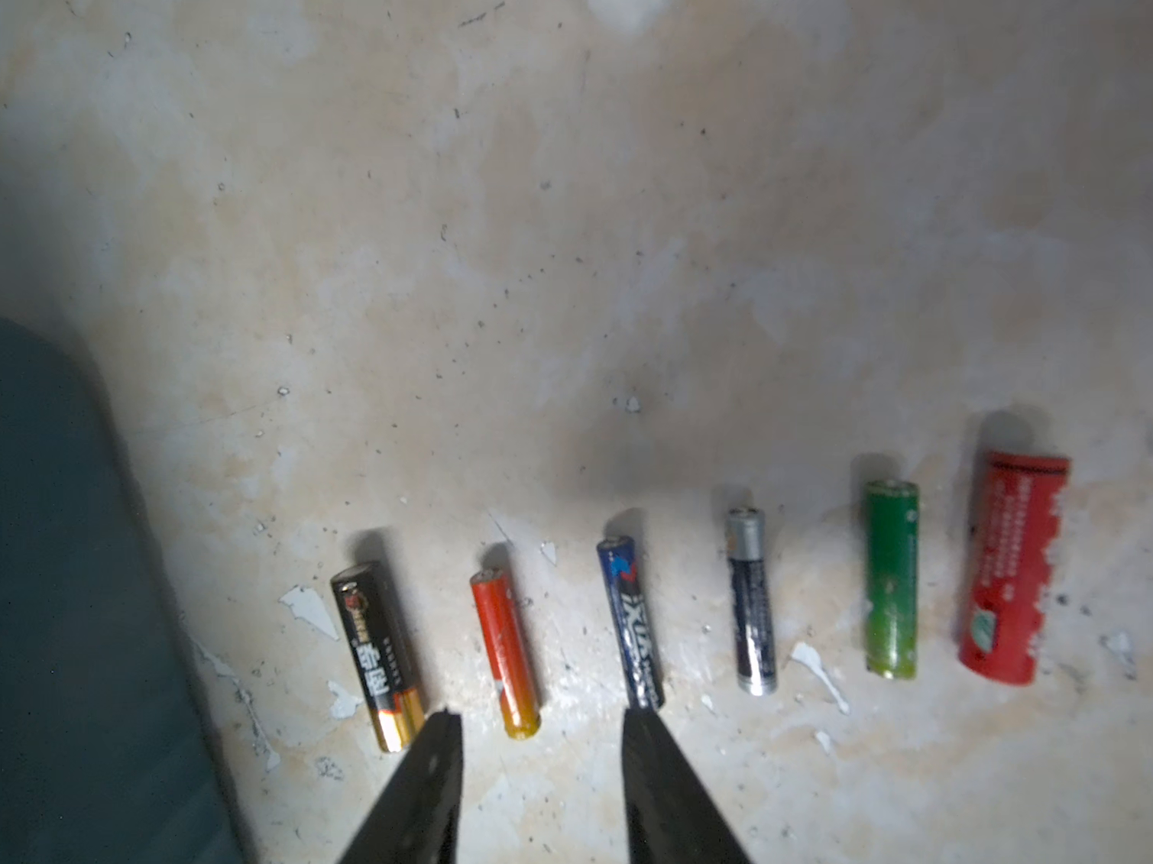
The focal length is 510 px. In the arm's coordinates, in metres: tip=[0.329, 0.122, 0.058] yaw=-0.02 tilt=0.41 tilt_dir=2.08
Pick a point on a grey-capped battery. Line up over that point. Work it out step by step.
Grey-capped battery: at (745, 520)
Going straight down, the gripper lands at: (574, 626)
Error right in the picture ~ 0.040 m
Error up in the picture ~ 0.033 m
Picture right, in the arm's axes = (cos(yaw), sin(yaw)) = (cos(-0.02), sin(-0.02)) = (1.000, -0.020)
Picture up, in the arm's axes = (-sin(yaw), cos(yaw)) = (0.020, 1.000)
Move = error right * picture right + error up * picture up = 0.040 * (1.000, -0.020) + 0.033 * (0.020, 1.000) = (0.041, 0.032) m
Goal = tip + move = (0.329, 0.122) + (0.041, 0.032) = (0.370, 0.154) m
Distance to move = sqrt(0.041**2 + 0.032**2) = 0.052 m
Already lined up (within 0.02 m)? 0.052 >= 0.02, so no
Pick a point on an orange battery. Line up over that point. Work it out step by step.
Orange battery: at (490, 580)
Going straight down, the gripper lands at: (574, 626)
Error right in the picture ~ -0.021 m
Error up in the picture ~ 0.014 m
Picture right, in the arm's axes = (cos(yaw), sin(yaw)) = (cos(-0.02), sin(-0.02)) = (1.000, -0.020)
Picture up, in the arm's axes = (-sin(yaw), cos(yaw)) = (0.020, 1.000)
Move = error right * picture right + error up * picture up = -0.021 * (1.000, -0.020) + 0.014 * (0.020, 1.000) = (-0.021, 0.014) m
Goal = tip + move = (0.329, 0.122) + (-0.021, 0.014) = (0.308, 0.136) m
Distance to move = sqrt((-0.021)**2 + 0.014**2) = 0.025 m
Already lined up (within 0.02 m)? 0.025 >= 0.02, so no
